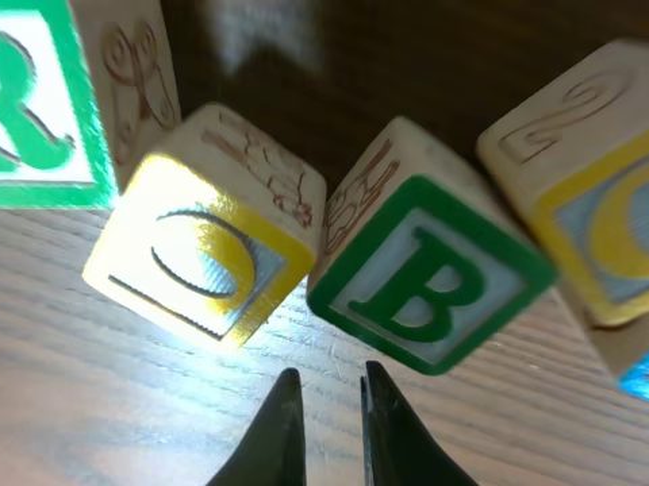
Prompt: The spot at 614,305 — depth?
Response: 7.0 cm.

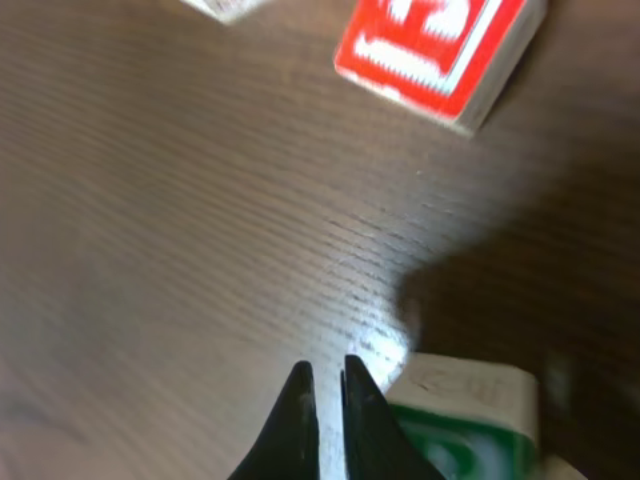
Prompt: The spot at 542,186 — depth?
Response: 10.0 cm.

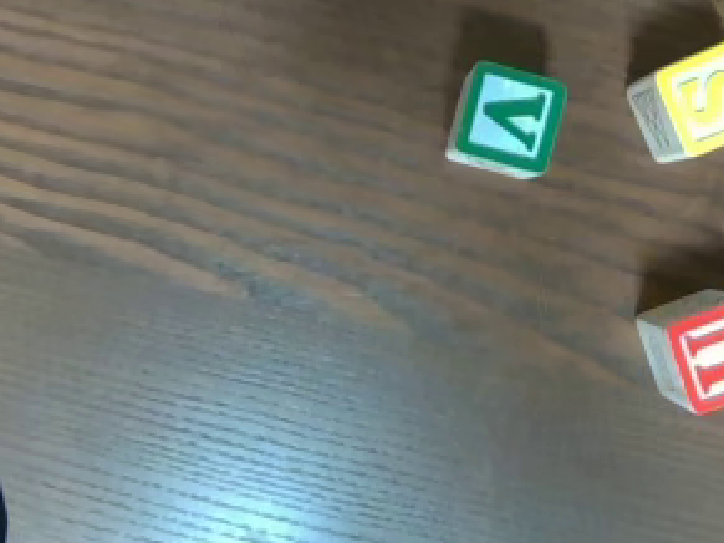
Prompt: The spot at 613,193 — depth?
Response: 28.4 cm.

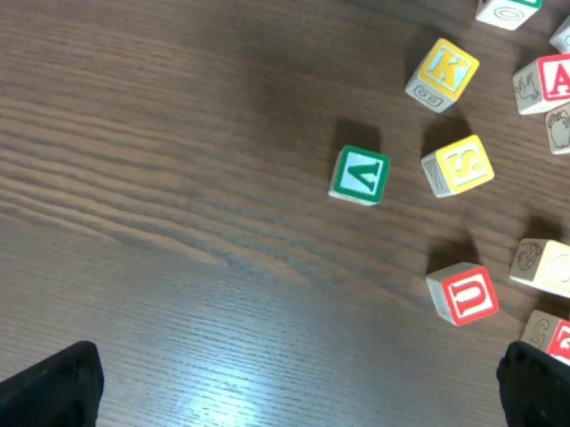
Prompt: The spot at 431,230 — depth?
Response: 28.5 cm.

